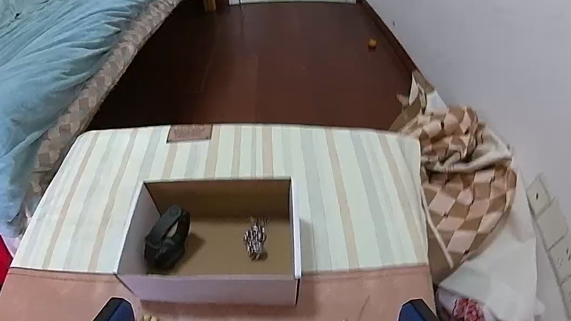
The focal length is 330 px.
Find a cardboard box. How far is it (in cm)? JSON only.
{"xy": [260, 283], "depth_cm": 29.6}
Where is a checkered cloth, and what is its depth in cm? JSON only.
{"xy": [466, 173], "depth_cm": 72.6}
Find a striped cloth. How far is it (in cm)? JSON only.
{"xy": [355, 180], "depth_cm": 44.5}
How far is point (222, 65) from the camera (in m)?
1.524
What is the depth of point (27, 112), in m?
0.458
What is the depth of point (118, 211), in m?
0.433
